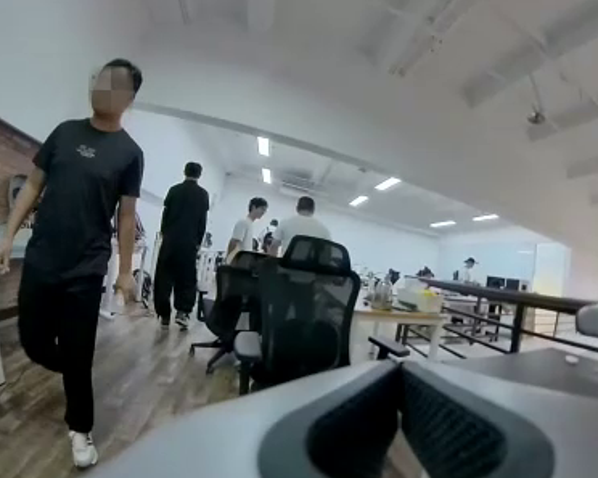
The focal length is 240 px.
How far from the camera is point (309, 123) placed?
8.033 ft

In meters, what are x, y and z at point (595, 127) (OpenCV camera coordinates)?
(4.205, -1.831, 1.623)

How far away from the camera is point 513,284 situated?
342.1 cm

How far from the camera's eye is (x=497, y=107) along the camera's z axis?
245.6 cm

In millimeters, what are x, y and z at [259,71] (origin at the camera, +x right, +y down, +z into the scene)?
(-525, -1736, 2413)

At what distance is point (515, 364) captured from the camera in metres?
0.607

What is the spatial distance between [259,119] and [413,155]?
5.732 ft

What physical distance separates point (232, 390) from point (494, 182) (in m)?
3.948

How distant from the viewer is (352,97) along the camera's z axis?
8.172 ft

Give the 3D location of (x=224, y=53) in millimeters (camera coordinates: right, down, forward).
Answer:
(-938, -1925, 2382)

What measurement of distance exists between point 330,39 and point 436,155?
1933 mm

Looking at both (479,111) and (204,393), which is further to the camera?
(479,111)

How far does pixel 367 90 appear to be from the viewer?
8.207 ft

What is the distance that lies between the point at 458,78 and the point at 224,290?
3.561 m

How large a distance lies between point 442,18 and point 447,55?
2.499 ft

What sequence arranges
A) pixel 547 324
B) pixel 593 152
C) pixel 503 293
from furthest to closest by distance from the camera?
pixel 547 324, pixel 593 152, pixel 503 293

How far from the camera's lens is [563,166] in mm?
2827

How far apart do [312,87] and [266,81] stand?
493 millimetres

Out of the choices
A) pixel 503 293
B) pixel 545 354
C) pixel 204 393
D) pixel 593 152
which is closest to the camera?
pixel 545 354

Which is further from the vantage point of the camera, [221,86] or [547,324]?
[547,324]

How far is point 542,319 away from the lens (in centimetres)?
295.8

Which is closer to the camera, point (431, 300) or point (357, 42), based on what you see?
point (431, 300)

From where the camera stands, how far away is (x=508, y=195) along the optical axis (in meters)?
2.723
